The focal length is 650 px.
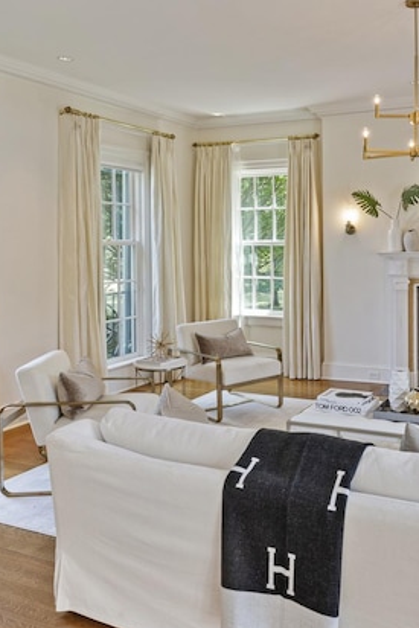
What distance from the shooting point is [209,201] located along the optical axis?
25.4 ft

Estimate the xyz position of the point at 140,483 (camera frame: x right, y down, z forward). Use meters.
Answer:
(-0.24, 0.62, 2.58)

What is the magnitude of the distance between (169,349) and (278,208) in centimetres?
237

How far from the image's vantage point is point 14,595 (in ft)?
10.3

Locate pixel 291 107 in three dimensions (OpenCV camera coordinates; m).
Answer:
(0.90, -2.26, 6.85)

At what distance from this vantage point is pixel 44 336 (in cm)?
598

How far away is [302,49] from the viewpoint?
4.71 metres

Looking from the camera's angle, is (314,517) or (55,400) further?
(55,400)

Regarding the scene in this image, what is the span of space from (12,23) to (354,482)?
3.79 meters

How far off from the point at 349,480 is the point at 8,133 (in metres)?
4.36

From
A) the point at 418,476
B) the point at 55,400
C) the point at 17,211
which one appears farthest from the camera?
the point at 17,211

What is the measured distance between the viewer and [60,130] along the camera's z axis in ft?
19.4

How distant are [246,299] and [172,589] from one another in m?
5.42

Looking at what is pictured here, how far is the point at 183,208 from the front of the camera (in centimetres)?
775

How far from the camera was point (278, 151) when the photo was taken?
7.35m

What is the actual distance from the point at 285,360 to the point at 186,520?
16.0ft

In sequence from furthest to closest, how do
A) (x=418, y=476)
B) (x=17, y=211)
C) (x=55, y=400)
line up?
(x=17, y=211), (x=55, y=400), (x=418, y=476)

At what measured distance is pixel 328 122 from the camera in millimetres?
6751

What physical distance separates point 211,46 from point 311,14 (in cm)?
102

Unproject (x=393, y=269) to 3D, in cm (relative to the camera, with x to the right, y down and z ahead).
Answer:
(189, -47, 645)

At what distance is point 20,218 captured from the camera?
5623 millimetres

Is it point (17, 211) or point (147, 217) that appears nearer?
point (17, 211)

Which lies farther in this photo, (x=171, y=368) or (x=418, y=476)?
(x=171, y=368)
